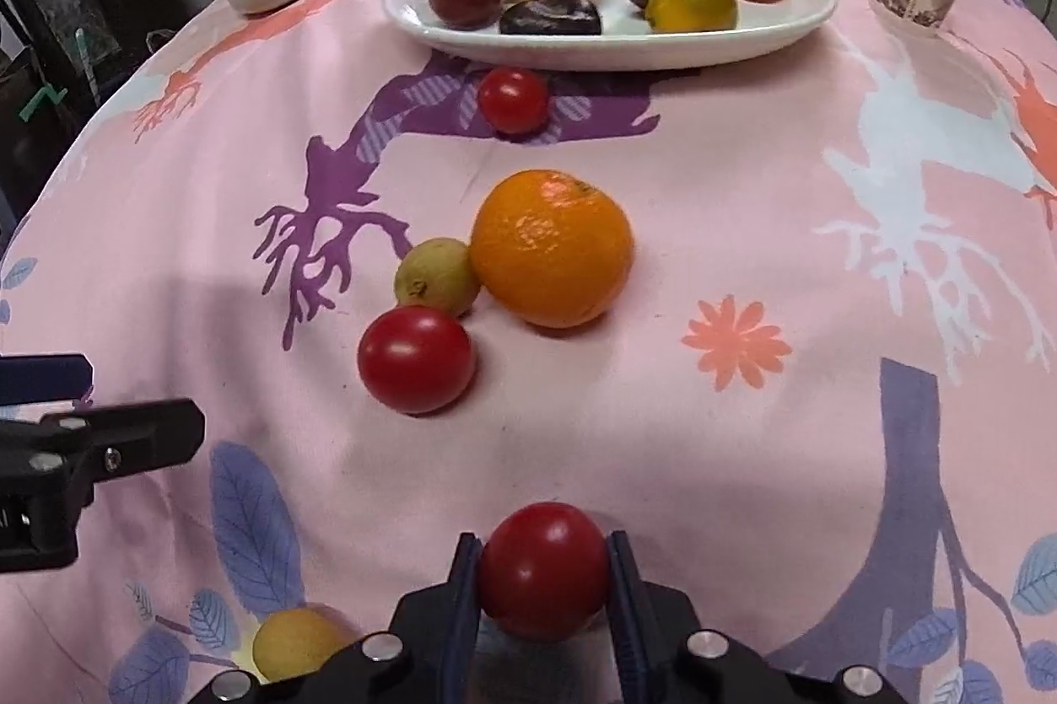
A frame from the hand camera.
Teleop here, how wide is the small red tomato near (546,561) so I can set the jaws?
A grasp on the small red tomato near (546,561) requires a jaw opening of about 3.0 cm.

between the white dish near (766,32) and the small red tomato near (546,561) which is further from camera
Depth comparison of the white dish near (766,32) and the small red tomato near (546,561): the farther is the white dish.

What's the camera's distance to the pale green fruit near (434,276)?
The depth of the pale green fruit near (434,276) is 14.4 cm.

